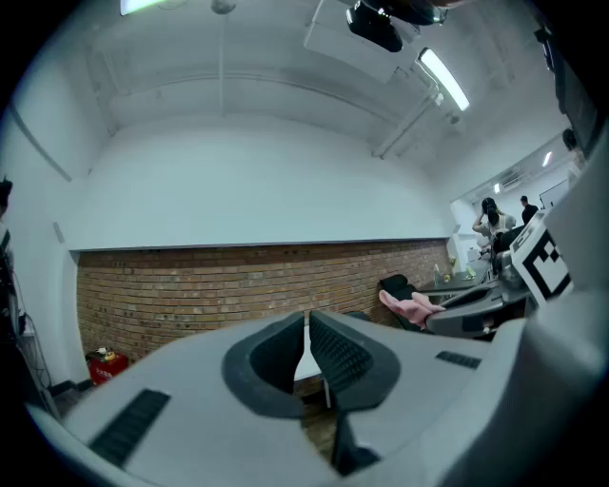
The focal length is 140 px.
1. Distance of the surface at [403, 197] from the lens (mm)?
1799 millimetres.
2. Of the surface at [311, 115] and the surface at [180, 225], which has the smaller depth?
The surface at [180, 225].
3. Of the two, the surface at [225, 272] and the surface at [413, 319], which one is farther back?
The surface at [225, 272].
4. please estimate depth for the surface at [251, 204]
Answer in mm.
1064 millimetres.
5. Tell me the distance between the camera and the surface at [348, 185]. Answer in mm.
1466 millimetres.
